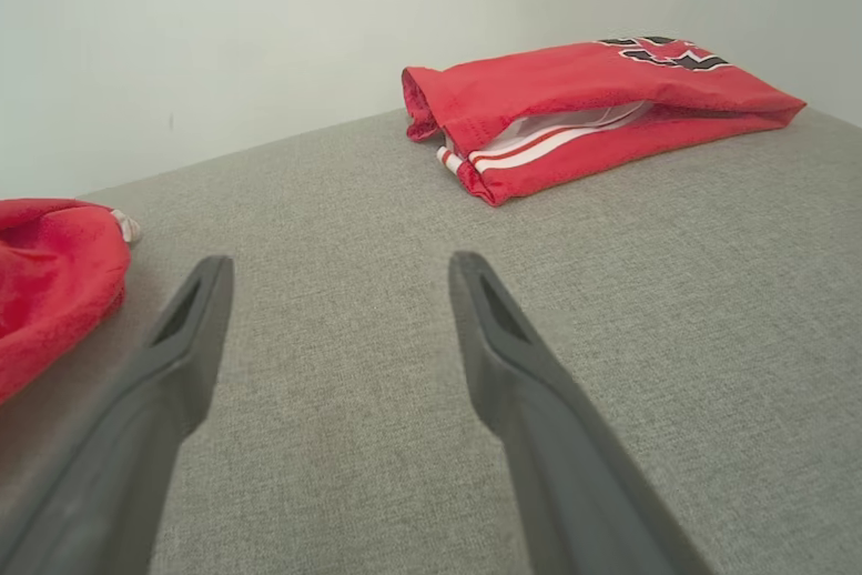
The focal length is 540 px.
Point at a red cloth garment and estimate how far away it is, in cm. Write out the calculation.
Location: (559, 112)
Endpoints: (446, 137), (779, 91)
Size in the image = sqrt((779 - 446)^2 + (137 - 91)^2) = 336 px
True size: about 20.4 cm
Depth = focal length * true size / size in the image = 540 * 20.4 / 336 = 32.8 cm
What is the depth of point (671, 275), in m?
0.232
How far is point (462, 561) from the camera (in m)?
0.161
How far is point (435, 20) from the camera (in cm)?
59.2
